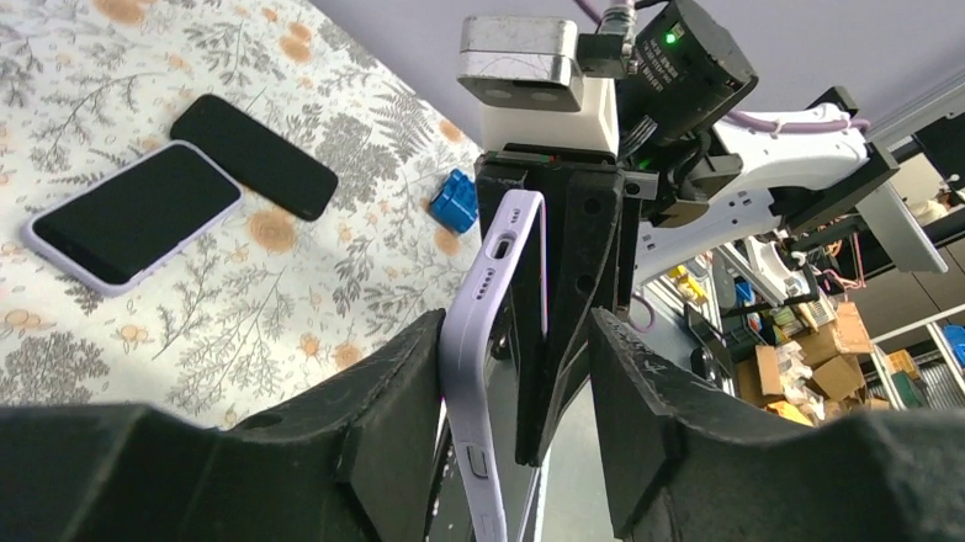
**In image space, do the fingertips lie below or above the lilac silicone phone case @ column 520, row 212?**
Below

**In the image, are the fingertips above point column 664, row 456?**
Yes

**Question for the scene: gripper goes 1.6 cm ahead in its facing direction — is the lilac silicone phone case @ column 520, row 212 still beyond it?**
Yes

